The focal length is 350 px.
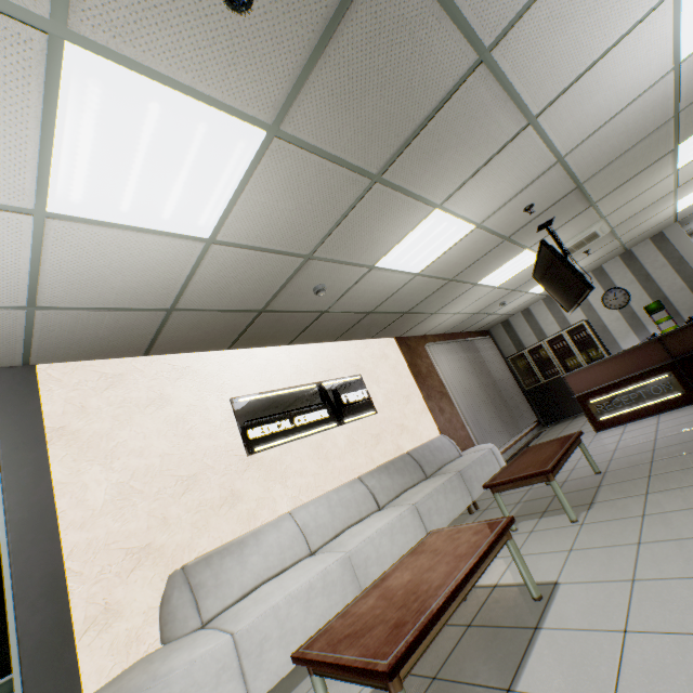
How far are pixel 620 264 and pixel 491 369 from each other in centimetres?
411

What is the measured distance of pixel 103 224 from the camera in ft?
7.27

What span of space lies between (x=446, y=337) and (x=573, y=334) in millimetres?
3449

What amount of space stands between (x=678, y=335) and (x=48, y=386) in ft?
28.5

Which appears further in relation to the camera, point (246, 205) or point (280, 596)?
point (280, 596)

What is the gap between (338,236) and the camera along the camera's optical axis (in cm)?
331

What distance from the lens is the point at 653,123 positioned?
371 centimetres

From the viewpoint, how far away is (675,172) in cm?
526

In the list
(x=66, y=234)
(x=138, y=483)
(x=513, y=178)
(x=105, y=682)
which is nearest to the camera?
(x=66, y=234)

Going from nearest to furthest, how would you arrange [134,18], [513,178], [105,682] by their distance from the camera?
1. [134,18]
2. [105,682]
3. [513,178]

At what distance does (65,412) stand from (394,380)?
501cm

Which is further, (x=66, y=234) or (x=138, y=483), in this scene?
(x=138, y=483)

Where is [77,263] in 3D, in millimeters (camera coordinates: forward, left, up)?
(2395, 1860, 572)

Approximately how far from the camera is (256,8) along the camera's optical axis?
1.52 metres

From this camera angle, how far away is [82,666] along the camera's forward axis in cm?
259

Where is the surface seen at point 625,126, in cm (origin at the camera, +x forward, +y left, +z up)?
(354, -285, 225)

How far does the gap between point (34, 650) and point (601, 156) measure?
682cm

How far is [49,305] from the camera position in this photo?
8.70ft

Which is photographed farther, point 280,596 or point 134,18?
point 280,596

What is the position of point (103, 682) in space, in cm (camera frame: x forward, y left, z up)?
(261, 183, -254)

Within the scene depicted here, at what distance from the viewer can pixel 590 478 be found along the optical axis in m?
4.37

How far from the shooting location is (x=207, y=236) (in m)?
2.64

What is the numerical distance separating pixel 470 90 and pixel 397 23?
0.82 metres
